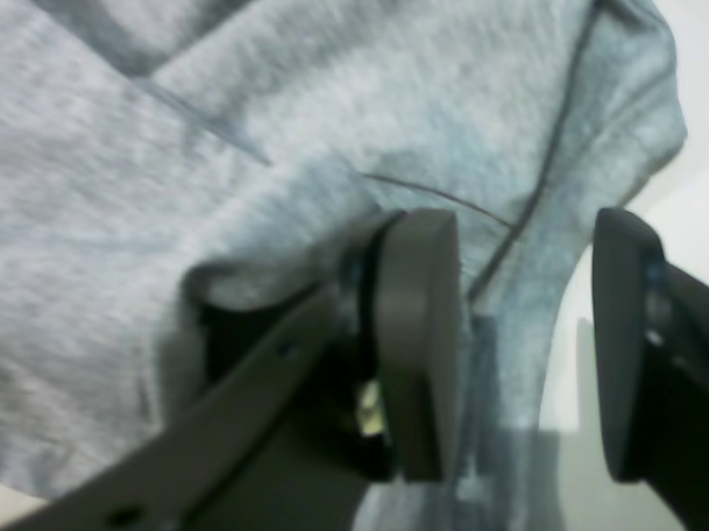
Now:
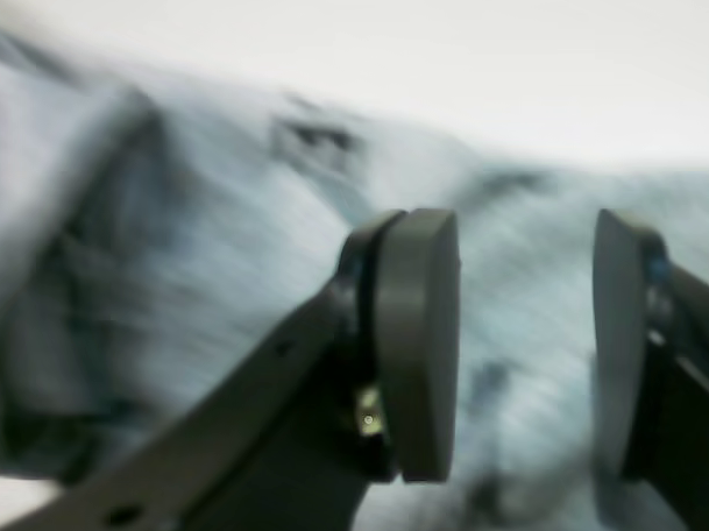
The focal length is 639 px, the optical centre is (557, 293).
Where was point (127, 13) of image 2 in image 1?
out of view
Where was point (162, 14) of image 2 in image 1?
out of view
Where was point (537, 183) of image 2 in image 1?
out of view
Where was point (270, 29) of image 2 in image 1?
out of view
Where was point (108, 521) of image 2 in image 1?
on the gripper
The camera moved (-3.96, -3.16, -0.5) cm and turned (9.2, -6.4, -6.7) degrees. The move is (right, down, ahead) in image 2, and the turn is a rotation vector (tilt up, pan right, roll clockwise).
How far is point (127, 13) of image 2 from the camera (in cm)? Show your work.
Same point in image 1: out of view, so can't triangulate
Estimated depth ≈ 25.0 cm
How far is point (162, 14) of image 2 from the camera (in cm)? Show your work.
Same point in image 1: out of view, so can't triangulate
Estimated depth ≈ 24.8 cm
